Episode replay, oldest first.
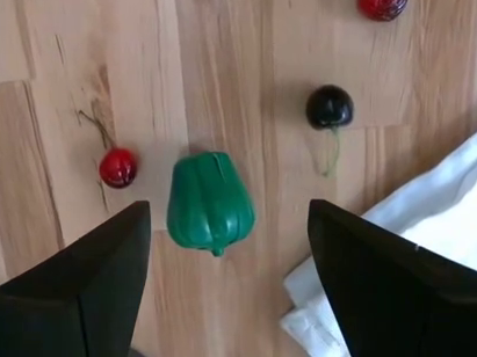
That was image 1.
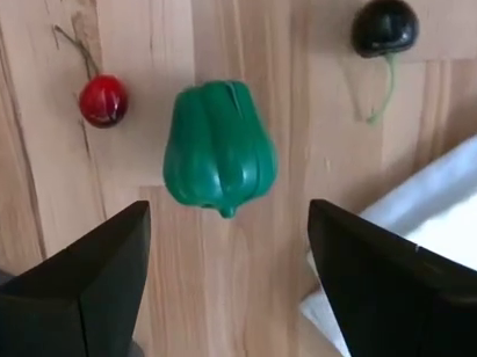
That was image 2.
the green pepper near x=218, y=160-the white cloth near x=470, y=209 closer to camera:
green pepper
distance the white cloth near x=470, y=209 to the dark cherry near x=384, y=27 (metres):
0.091
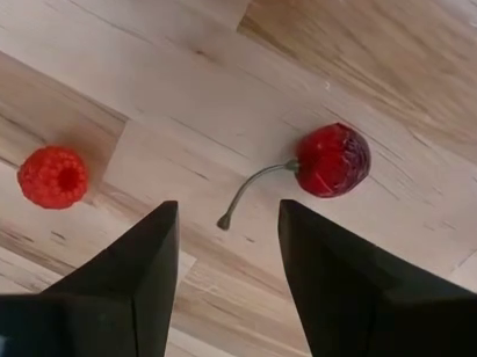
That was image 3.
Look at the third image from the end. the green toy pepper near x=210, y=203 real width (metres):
0.046
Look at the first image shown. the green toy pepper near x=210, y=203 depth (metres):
0.193
